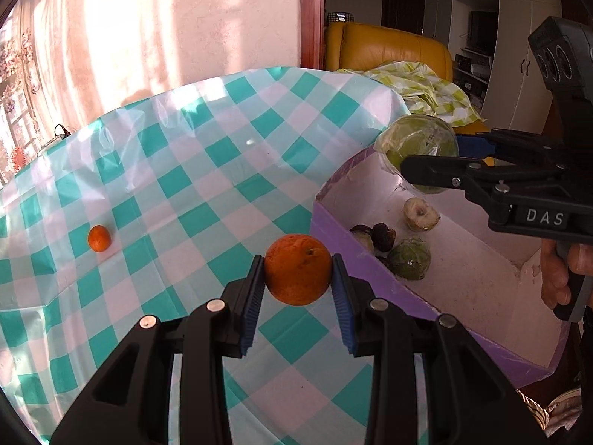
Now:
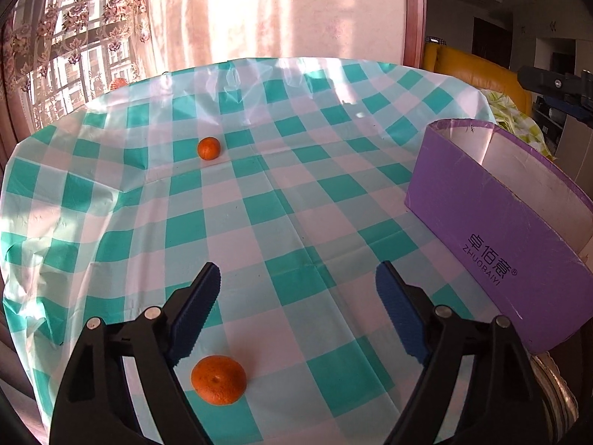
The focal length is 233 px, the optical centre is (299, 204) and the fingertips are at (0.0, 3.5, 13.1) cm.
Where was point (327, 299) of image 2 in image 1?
[243, 410]
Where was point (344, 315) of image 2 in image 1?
[262, 422]
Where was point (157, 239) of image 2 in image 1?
[89, 363]
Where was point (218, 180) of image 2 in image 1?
[115, 282]
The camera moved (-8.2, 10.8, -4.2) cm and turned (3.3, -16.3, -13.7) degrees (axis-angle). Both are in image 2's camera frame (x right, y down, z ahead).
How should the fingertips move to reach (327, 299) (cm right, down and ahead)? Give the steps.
Match in image 1: (243, 410)
Lens distortion: too large to triangulate
Depth ≈ 20.1 cm
Right of the camera ≈ 2.6 cm
Down from the camera ≈ 8.7 cm
From the fingertips = (right, down, depth) − fingertips = (2.6, 8.7, 20.1) − (0.0, 3.5, 13.1) = (2.6, 5.2, 7.0) cm
If I closed now, would that point be between the fingertips? no
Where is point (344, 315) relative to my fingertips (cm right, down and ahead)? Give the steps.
Match in image 1: (262, 422)
Lens distortion: too large to triangulate
Depth ≈ 18.8 cm
Right of the camera ≈ 4.0 cm
Down from the camera ≈ 9.9 cm
From the fingertips = (right, down, depth) − fingertips = (4.0, 9.9, 18.8) − (0.0, 3.5, 13.1) = (4.0, 6.4, 5.7) cm
If I closed now, would that point be between the fingertips? no
